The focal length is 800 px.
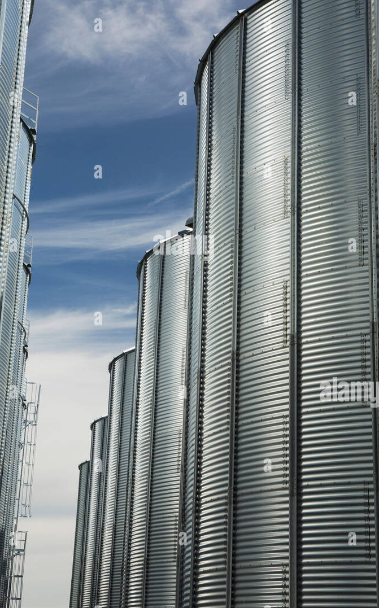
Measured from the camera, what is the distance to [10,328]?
1123 inches

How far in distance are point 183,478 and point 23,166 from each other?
1574 cm

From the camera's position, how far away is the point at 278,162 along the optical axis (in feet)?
60.6

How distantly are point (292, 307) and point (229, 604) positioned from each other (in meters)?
6.31

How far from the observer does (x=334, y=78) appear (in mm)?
17555

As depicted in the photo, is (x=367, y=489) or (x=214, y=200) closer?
(x=367, y=489)

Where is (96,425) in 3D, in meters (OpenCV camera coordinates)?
(-6.65, 8.69, 57.16)

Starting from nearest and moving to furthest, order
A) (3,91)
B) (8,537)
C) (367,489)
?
(367,489) → (3,91) → (8,537)

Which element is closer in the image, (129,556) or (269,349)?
(269,349)

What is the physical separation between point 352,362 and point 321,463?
200cm

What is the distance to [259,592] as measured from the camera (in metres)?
15.9

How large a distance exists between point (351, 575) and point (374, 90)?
825cm

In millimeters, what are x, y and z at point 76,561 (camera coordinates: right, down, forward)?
(-8786, 20002, 62697)

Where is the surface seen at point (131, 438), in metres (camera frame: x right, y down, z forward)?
(-2.51, 5.80, 34.52)

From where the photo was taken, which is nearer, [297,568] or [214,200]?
[297,568]

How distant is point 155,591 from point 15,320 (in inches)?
431

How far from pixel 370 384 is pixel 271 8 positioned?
10549 millimetres

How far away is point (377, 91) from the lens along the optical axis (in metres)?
12.3

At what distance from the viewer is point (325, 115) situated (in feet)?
57.5

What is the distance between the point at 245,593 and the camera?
16367 millimetres

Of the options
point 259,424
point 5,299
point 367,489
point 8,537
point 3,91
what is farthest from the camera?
point 8,537

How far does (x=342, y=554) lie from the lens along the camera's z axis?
14.4 m

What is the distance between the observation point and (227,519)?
57.4ft
